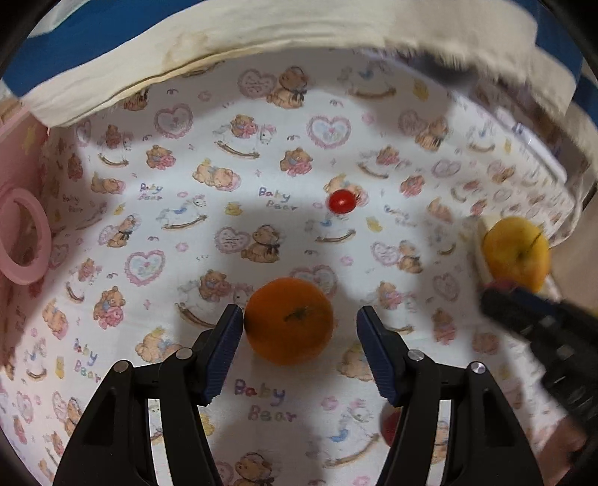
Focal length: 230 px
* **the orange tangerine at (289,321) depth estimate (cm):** 9.8
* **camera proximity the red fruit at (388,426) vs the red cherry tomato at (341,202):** red fruit
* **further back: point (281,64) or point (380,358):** point (281,64)
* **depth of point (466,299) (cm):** 17.9
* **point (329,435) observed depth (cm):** 10.3
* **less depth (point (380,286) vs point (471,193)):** point (380,286)
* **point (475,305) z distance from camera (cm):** 17.6
